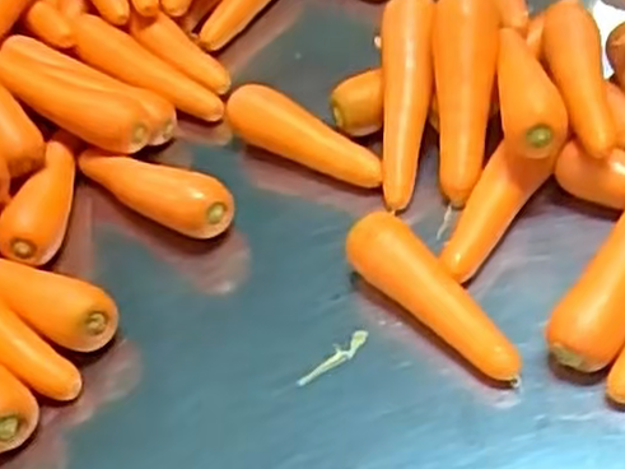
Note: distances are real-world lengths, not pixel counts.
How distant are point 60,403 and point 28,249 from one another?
153 mm

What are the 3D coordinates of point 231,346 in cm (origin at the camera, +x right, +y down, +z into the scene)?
(-5.7, 8.0, 68.1)

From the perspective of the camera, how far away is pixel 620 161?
0.681 m

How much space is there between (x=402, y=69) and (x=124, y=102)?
0.817 ft

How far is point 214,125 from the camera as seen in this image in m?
0.905

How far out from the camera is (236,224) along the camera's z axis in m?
0.782

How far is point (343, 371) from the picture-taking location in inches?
24.78

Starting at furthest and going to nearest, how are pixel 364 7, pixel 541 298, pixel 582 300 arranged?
pixel 364 7, pixel 541 298, pixel 582 300

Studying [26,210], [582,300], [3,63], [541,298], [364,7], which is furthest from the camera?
[364,7]

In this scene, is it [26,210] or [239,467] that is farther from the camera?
[26,210]

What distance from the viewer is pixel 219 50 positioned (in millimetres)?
1046

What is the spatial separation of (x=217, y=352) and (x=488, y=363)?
0.200m

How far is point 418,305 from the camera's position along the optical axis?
63.9cm

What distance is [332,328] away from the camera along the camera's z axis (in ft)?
2.168

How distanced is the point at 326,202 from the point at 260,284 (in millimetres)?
125

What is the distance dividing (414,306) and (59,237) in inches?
11.90

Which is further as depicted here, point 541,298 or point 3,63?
point 3,63

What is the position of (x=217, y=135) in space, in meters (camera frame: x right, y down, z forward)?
(-0.087, -0.091, 0.907)

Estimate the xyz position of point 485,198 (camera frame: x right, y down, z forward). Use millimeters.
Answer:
(129, -27, 691)

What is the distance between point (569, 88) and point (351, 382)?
34.9cm

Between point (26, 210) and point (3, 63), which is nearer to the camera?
point (26, 210)

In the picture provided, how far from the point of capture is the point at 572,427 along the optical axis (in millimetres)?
557

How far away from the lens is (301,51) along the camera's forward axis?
1079 mm
